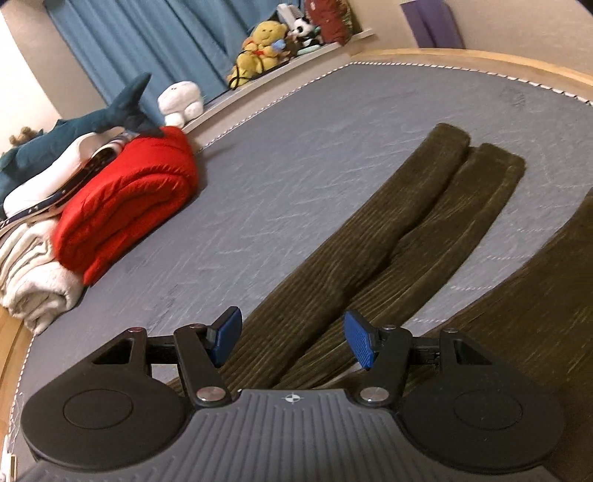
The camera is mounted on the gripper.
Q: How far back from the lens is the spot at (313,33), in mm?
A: 1091
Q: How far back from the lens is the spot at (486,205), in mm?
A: 256
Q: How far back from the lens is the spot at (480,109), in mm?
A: 392
